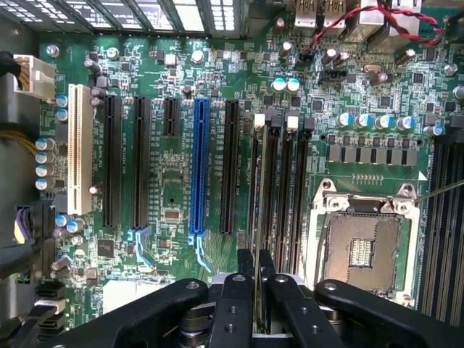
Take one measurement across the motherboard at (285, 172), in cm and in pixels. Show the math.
Physical span ≈ 27.0 cm
Edges: (40, 181), (432, 167)
Span in the image = sqrt((432 - 40)^2 + (181 - 167)^2) = 392 px
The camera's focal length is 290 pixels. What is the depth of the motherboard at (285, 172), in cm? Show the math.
Depth = focal length * physical span / span in the image = 290 * 27.0 / 392 = 20.0 cm
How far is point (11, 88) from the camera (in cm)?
18.4
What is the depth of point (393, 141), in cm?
19.4
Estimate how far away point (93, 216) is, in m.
0.204
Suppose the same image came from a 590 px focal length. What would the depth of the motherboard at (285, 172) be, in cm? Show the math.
Depth = focal length * physical span / span in the image = 590 * 27.0 / 392 = 40.6 cm
